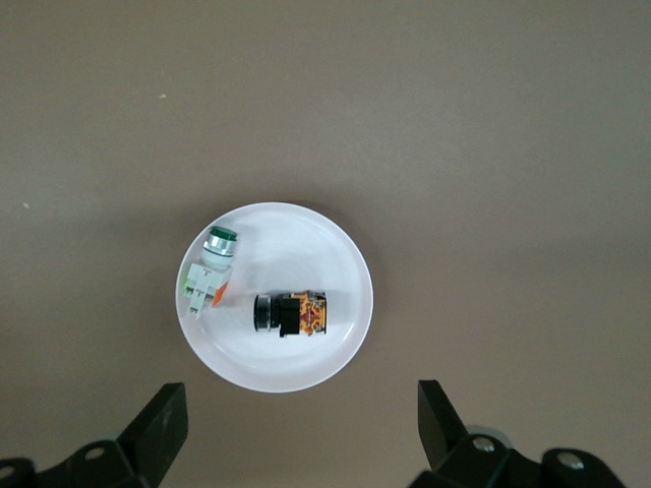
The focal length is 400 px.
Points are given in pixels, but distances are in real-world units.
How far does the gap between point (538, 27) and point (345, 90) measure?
0.180 meters

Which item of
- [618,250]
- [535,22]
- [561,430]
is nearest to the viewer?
[535,22]

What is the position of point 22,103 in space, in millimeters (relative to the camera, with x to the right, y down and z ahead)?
(-277, -130, 354)

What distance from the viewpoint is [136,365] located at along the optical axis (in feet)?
1.300

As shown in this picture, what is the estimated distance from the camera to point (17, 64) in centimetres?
34.9

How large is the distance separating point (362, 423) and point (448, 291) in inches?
6.44

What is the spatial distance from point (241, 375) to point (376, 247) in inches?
7.15

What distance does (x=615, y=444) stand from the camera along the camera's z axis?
41.2cm

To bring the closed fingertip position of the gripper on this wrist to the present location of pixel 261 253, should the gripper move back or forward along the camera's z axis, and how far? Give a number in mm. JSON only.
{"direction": "forward", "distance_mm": 214}

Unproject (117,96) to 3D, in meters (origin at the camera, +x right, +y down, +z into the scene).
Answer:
(-0.191, -0.136, 0.354)

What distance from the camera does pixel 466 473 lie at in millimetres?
92

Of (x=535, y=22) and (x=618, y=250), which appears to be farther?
(x=618, y=250)

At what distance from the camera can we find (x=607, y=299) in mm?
387

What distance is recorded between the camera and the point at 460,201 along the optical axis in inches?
14.59

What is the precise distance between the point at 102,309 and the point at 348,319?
0.243 meters

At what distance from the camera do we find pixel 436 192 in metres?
0.369

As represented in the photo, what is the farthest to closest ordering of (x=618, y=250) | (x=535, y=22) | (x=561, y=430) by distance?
1. (x=561, y=430)
2. (x=618, y=250)
3. (x=535, y=22)

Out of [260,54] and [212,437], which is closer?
[260,54]

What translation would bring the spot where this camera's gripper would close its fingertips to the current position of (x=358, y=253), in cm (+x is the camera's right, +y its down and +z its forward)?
(3.9, -5.2, 19.9)

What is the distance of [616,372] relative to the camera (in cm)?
39.9

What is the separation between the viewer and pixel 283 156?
363 mm

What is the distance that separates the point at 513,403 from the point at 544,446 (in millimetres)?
63

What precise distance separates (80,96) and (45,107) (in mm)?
35

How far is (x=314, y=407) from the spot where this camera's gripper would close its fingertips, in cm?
26.3

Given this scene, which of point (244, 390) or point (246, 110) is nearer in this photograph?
point (246, 110)

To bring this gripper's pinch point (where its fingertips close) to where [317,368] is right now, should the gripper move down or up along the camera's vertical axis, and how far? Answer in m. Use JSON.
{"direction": "down", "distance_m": 0.061}

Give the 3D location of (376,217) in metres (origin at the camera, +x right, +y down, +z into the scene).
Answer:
(0.046, -0.027, 0.373)
